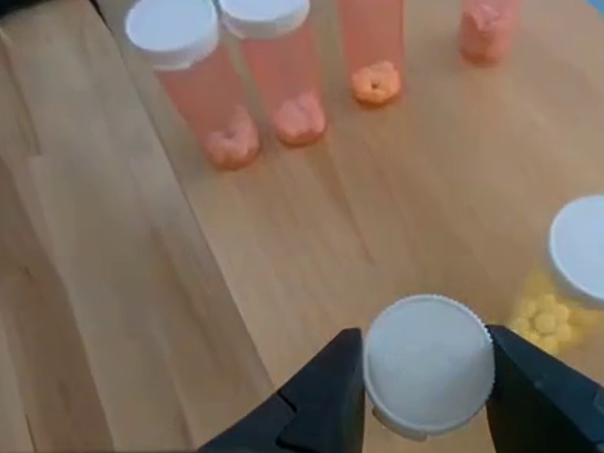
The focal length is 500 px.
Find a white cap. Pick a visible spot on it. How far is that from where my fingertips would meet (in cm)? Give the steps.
Where the fingertips would meet: pixel (427, 347), depth ≈ 10.9 cm
White cap: pixel (430, 347), depth ≈ 9.5 cm
Ahead = object depth - fingertip depth = 9.5 - 10.9 = -1.4 cm
Right of the fingertips ≈ -0.1 cm
Down from the fingertips ≈ -0.2 cm
Straight-line distance = √(ahead² + right² + down²) = √((-1.4)² + (-0.1)² + (-0.2)²) = 1.4 cm
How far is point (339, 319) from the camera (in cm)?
16.9
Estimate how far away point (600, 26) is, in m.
0.22
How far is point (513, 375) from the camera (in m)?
0.08
